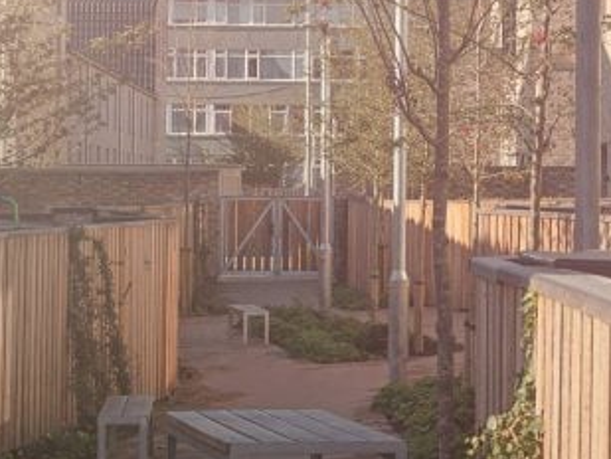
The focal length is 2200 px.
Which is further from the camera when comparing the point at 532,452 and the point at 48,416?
the point at 48,416

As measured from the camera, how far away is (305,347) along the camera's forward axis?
2947 cm

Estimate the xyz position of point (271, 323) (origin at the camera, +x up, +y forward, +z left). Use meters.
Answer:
(-1.44, 33.84, 0.51)

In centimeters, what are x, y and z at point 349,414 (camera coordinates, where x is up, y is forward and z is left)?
(-182, 2175, -43)

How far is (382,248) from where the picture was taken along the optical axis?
41.7m

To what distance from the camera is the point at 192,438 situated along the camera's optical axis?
38.8 ft

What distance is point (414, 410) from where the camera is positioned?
1965cm

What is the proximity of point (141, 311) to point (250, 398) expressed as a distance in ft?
6.12

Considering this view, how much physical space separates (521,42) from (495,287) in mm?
15939

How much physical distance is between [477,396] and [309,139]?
1605 inches

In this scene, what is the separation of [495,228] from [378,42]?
19255 millimetres

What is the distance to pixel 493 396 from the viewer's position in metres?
8.05

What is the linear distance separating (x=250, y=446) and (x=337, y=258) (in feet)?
135

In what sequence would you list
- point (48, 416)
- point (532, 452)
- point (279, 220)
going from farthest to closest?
point (279, 220), point (48, 416), point (532, 452)

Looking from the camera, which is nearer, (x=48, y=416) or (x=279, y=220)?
(x=48, y=416)

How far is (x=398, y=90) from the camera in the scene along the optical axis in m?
10.7

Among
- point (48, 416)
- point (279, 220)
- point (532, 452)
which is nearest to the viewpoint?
point (532, 452)

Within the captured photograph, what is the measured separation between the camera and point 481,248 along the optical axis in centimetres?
3029

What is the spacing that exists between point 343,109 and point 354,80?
3752mm

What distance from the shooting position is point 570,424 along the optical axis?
629cm

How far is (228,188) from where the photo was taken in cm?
5279

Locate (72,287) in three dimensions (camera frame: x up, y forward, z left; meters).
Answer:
(-0.51, 19.45, 2.04)
